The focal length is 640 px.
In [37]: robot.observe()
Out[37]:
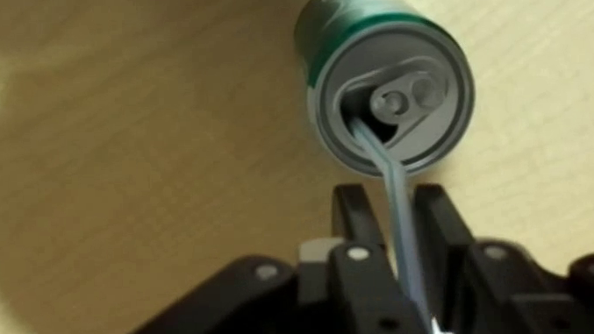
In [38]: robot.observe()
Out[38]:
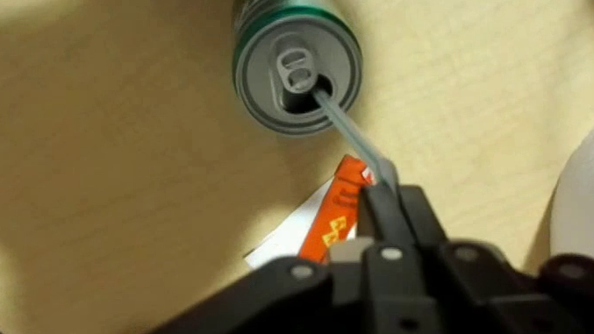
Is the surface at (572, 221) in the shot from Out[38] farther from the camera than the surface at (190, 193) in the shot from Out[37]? Yes
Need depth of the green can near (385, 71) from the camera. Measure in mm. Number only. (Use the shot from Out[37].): 211
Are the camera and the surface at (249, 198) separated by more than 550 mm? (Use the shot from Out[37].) No
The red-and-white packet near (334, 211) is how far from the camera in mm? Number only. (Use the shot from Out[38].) 418
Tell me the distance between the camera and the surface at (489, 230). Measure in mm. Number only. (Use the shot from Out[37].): 352
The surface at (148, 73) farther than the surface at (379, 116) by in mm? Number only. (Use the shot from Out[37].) 96
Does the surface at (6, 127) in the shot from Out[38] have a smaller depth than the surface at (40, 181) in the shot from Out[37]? No
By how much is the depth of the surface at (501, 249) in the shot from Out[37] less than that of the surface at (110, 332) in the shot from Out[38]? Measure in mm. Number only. 322
